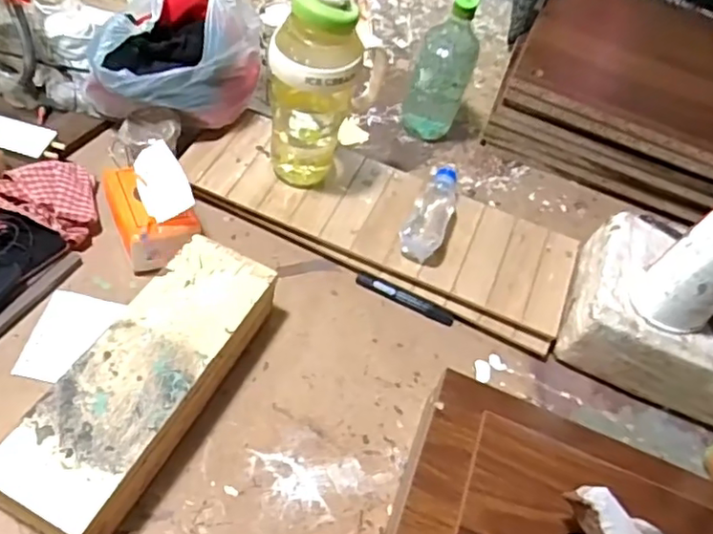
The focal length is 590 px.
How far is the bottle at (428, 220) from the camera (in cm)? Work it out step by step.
Endpoints: (454, 167), (409, 259)
Real size: about 13.3 cm
Size in the image = sqrt((454 - 409)^2 + (259 - 167)^2) = 102 px
Distance from the camera = focal length * real size / size in the image = 590 * 13.3 / 102 = 76.9 cm
